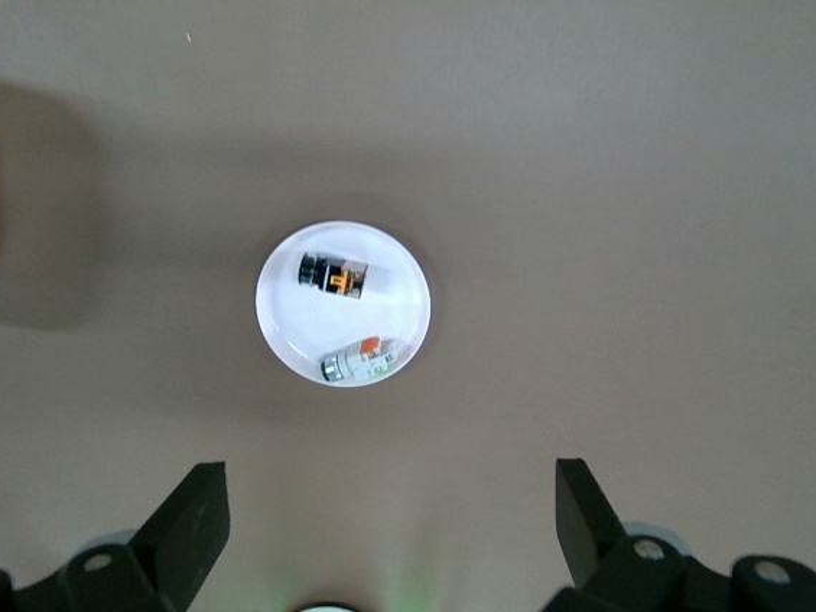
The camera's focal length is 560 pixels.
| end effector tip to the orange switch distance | 16.2 inches |
